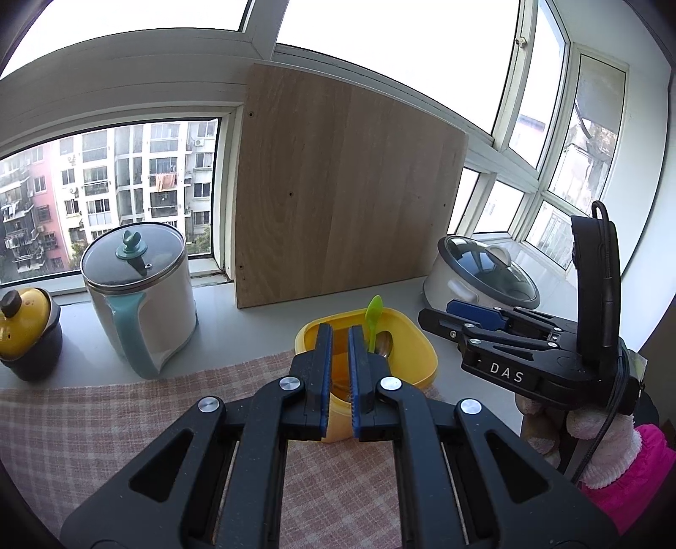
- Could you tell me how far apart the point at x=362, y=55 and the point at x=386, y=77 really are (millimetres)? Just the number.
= 75
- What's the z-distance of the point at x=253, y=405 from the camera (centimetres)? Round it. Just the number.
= 7
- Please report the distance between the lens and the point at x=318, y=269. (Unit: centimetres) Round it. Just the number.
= 50
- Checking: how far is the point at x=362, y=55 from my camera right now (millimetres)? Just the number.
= 420
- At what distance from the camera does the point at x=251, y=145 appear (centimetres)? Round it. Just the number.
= 33
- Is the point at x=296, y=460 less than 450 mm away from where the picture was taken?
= yep
